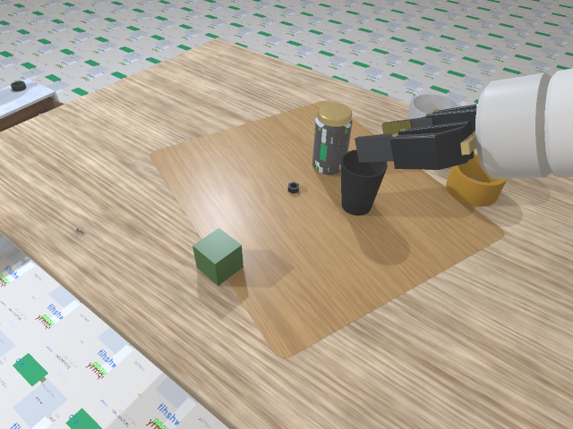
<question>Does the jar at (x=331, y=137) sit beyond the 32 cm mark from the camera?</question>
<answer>Yes.</answer>
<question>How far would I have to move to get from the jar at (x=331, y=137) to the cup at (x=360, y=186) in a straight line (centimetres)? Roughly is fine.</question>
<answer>The distance is about 12 cm.</answer>
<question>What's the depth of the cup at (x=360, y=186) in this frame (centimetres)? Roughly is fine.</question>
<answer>67 cm or so.</answer>
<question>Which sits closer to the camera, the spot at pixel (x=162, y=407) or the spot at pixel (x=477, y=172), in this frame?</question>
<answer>The spot at pixel (x=477, y=172), by the look of it.</answer>
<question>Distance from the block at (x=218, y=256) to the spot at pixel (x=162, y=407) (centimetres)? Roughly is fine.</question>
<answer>It's about 82 cm.</answer>
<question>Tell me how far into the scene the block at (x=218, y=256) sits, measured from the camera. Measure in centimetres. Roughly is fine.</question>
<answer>The camera is 59 cm from the block at (x=218, y=256).</answer>
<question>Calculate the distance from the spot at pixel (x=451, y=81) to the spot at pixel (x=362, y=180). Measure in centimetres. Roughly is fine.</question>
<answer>Roughly 234 cm in a straight line.</answer>
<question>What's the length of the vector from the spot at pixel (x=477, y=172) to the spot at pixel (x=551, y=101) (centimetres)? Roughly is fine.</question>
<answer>Roughly 55 cm.</answer>
